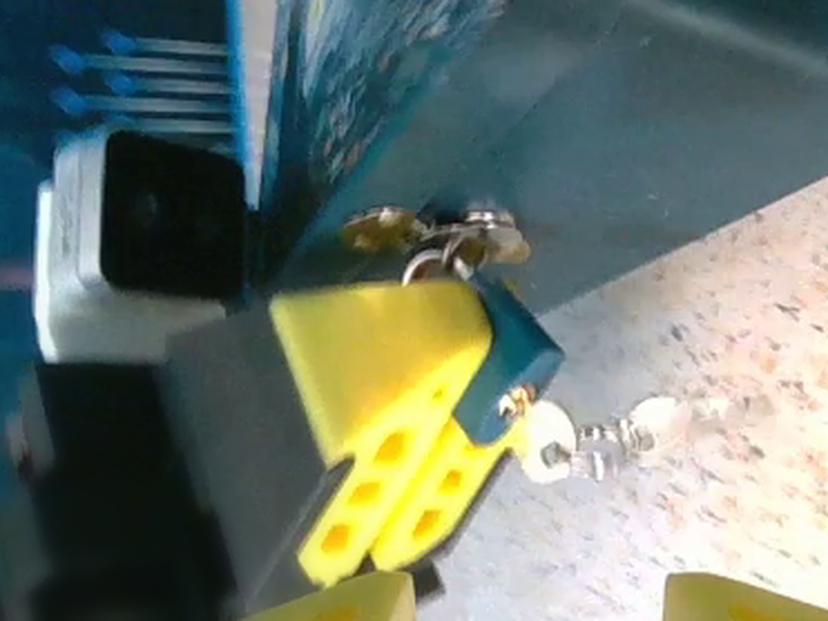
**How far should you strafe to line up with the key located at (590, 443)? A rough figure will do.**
Right 1 centimeter

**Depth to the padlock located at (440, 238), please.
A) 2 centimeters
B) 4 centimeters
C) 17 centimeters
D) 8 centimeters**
C)

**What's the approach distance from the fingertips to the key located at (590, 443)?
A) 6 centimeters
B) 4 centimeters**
A)

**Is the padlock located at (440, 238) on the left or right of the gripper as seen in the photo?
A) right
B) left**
B)

